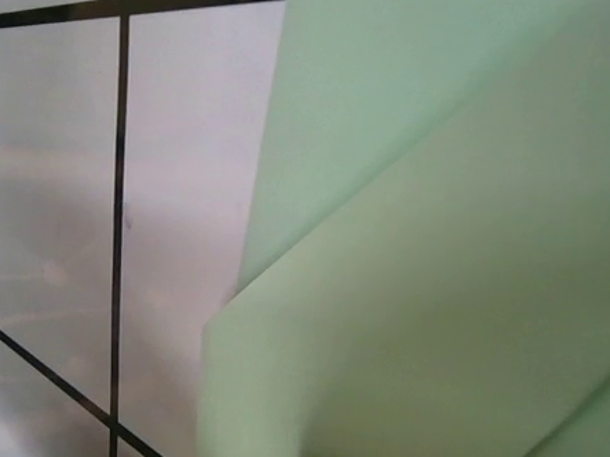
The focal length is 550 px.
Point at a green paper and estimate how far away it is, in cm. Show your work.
Pixel: (444, 319)
Opposite edges: (404, 155), (600, 383)
Apparent size = sqrt((600 - 404)**2 + (383 - 155)**2) = 301 px
Actual size ~ 3.8 cm
Distance from the camera = focal length * actual size / apparent size = 550 * 3.8 / 301 = 6.9 cm
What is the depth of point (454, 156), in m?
0.072
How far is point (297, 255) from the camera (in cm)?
9.3
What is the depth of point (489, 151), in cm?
6.9
